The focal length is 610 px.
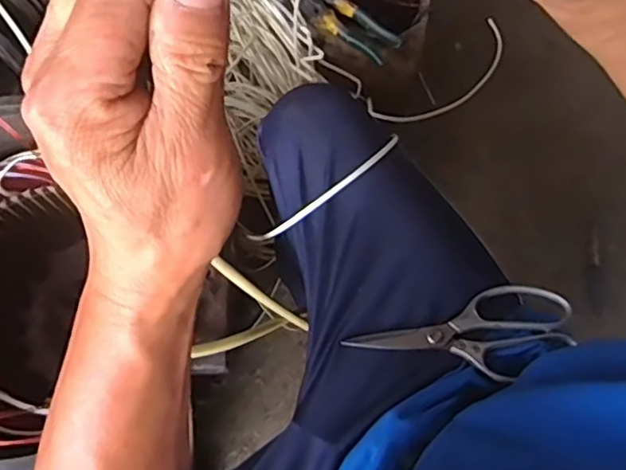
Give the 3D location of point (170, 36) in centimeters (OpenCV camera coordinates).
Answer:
(-4.2, -5.9, 18.1)

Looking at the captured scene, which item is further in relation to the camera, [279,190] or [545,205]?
[545,205]

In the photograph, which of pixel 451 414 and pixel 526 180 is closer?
pixel 451 414

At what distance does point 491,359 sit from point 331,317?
0.146 meters

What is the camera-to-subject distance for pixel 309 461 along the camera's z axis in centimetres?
52.7

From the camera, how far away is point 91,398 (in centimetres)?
23.8

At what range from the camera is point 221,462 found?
94.3 centimetres

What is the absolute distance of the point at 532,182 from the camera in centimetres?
102.5

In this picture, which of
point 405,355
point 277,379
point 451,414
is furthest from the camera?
point 277,379

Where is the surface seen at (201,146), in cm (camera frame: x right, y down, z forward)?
(-3.5, -2.8, 19.2)

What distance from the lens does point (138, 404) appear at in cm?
24.5

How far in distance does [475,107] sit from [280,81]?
0.339 meters

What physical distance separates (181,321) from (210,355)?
1.047 ft

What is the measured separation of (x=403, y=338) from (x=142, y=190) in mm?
403

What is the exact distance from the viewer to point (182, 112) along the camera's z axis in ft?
0.612

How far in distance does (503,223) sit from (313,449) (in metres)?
0.643

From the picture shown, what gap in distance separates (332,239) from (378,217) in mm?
48

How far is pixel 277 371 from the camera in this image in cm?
96.2

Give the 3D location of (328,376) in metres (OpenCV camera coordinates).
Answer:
(0.014, 0.129, 0.556)

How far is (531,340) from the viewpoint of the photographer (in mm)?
532

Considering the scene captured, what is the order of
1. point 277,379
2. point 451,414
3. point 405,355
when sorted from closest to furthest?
1. point 451,414
2. point 405,355
3. point 277,379

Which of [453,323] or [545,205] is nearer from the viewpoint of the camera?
[453,323]

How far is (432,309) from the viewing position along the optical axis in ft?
1.837
